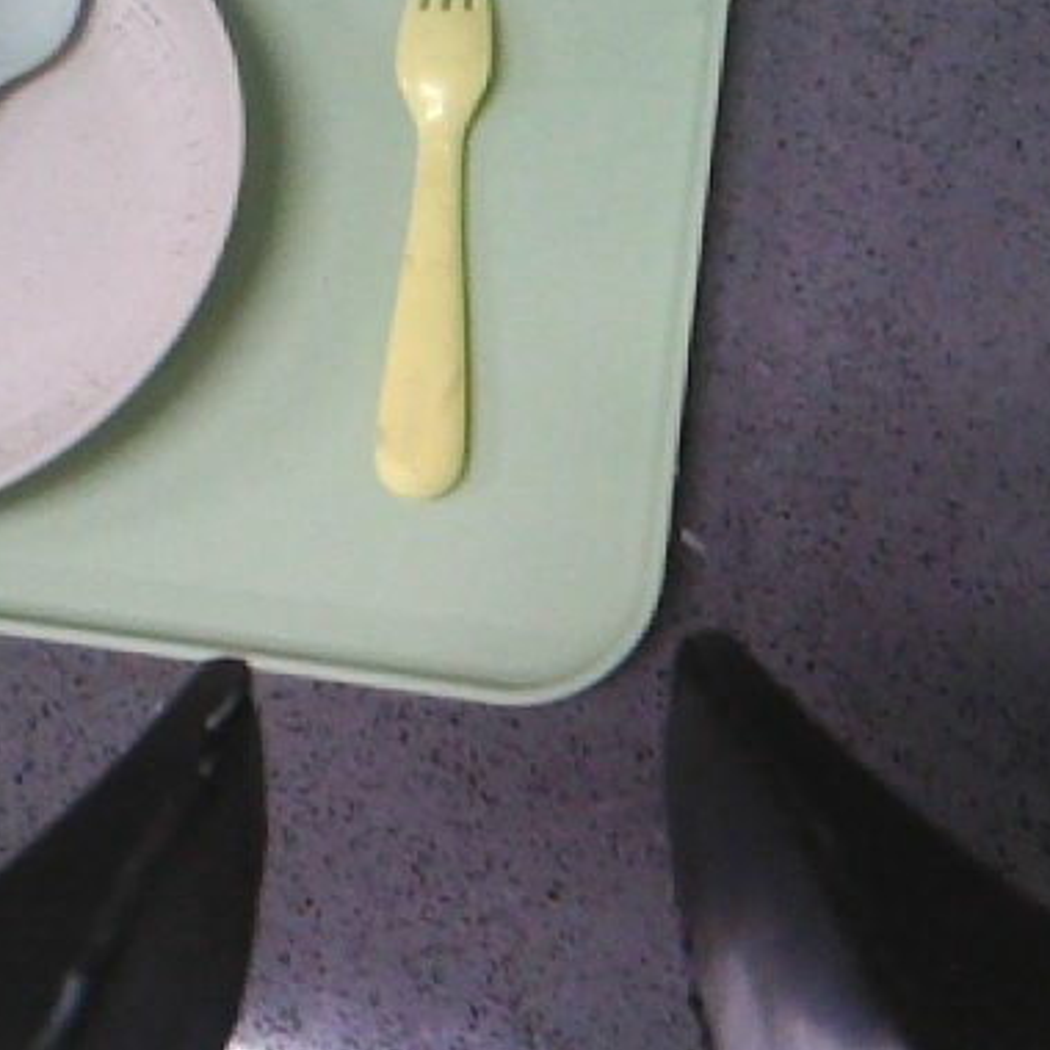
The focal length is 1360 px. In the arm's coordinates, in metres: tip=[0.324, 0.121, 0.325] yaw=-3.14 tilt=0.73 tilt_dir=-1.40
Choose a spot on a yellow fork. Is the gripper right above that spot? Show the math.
Yellow fork: pixel (449, 20)
Going straight down, the gripper lands at: (627, 838)
Gap right in the image ≈ -0.035 m
Gap up in the image ≈ 0.213 m
Image right, in the arm's axes = (cos(yaw), sin(yaw)) = (cos(-3.14), sin(-3.14)) = (-1.000, -0.002)
Image up, in the arm's axes = (-sin(yaw), cos(yaw)) = (0.002, -1.000)
Move = gap right · image right + gap up · image up = -0.035 · (-1.000, -0.002) + 0.213 · (0.002, -1.000) = (0.035, -0.213) m
Goal = tip + move = (0.324, 0.121) + (0.035, -0.213) = (0.359, -0.092) m
Distance to move = √(0.035² + (-0.213)²) = 0.216 m
Lined up (within 0.02 m)? 0.216 ≥ 0.02, so no
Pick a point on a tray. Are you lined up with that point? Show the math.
Tray: pixel (222, 520)
Going straight down, the gripper lands at: (627, 838)
Gap right in the image ≈ -0.097 m
Gap up in the image ≈ 0.077 m
Image right, in the arm's axes = (cos(yaw), sin(yaw)) = (cos(-3.14), sin(-3.14)) = (-1.000, -0.002)
Image up, in the arm's axes = (-sin(yaw), cos(yaw)) = (0.002, -1.000)
Move = gap right · image right + gap up · image up = -0.097 · (-1.000, -0.002) + 0.077 · (0.002, -1.000) = (0.097, -0.077) m
Goal = tip + move = (0.324, 0.121) + (0.097, -0.077) = (0.421, 0.044) m
Distance to move = √(0.097² + (-0.077)²) = 0.124 m
Lined up (within 0.02 m)? 0.124 ≥ 0.02, so no
